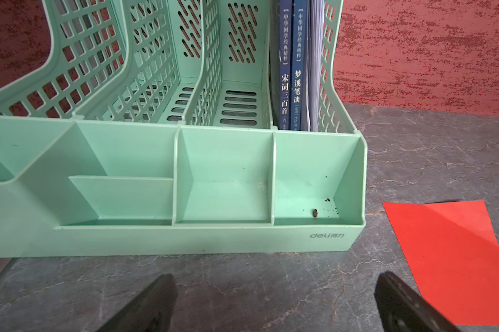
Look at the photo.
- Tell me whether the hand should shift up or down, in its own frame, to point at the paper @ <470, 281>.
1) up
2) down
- 2
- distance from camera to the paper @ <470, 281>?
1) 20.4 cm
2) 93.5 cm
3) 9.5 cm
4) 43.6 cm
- 1
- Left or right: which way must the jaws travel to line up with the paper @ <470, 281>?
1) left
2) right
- 2
